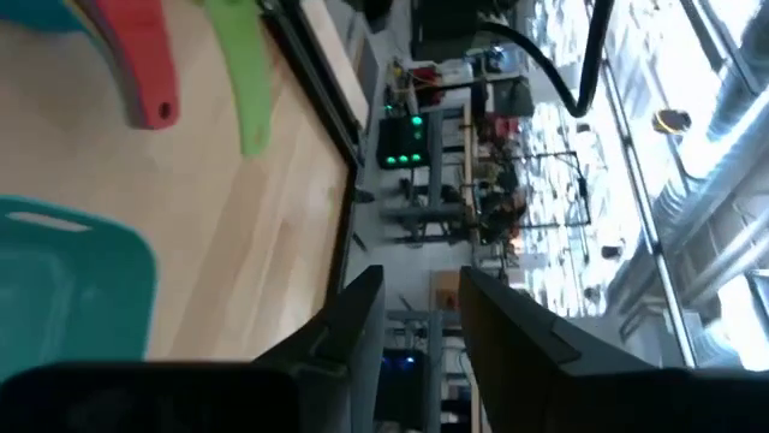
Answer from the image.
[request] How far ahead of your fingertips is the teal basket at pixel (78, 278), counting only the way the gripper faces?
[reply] 0.107 meters from the fingertips.
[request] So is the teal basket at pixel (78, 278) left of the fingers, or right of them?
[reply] I'd say left.
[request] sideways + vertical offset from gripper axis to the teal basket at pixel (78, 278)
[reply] It's 0.196 meters to the left and 0.062 meters down.
